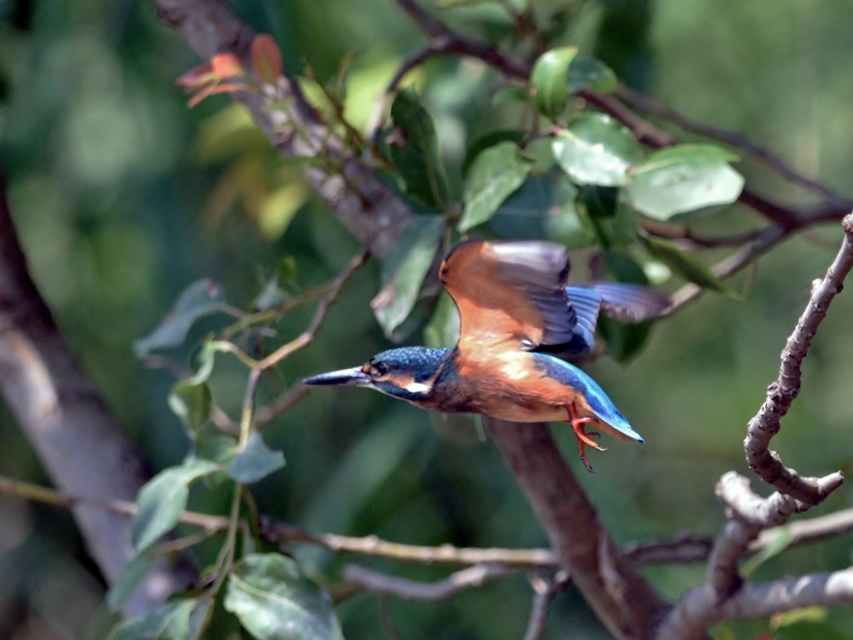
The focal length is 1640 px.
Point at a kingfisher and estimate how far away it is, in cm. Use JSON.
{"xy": [514, 342], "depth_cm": 76.6}
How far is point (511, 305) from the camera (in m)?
0.753
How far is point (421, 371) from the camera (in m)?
0.770
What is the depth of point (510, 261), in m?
0.715
